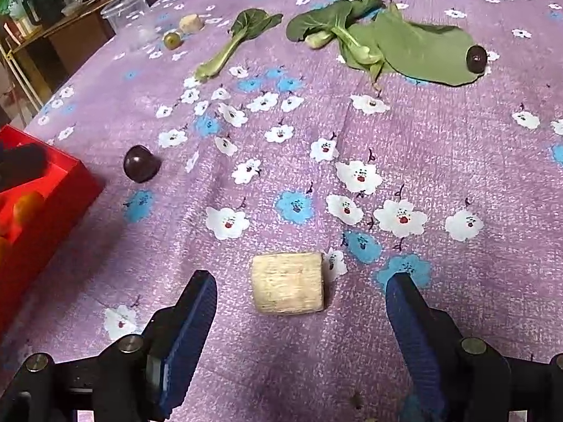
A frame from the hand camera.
Reading the image from its top edge downward, does the pale cut fruit chunk come before the green fruit seen at (x=173, y=40)?
[A] yes
[B] no
Answer: B
If a cloth is pulled across the picture starting from the right edge, which gets covered first: the pale cut fruit chunk or the green fruit seen at (x=173, y=40)?
[A] the green fruit
[B] the pale cut fruit chunk
Answer: B
If the green fruit seen at (x=173, y=40) tows the pale cut fruit chunk behind it, which way is the pair heading in the image, left or right?
[A] left
[B] right
Answer: A
If the camera faces along -z, as in OpenGL, which would have the larger z coordinate, the green fruit seen at (x=173, y=40) or the pale cut fruit chunk?
[A] the pale cut fruit chunk
[B] the green fruit
Answer: A
In a Cartesian frame with y pointing up over the image, would subtracting the y of the pale cut fruit chunk from the y of the green fruit seen at (x=173, y=40) give a positive or negative number?
[A] negative
[B] positive
Answer: B
Using a depth slice that isolates whichever of the pale cut fruit chunk and the green fruit seen at (x=173, y=40) is nearer, would the slice exclude the green fruit seen at (x=173, y=40)?
[A] no
[B] yes
Answer: B
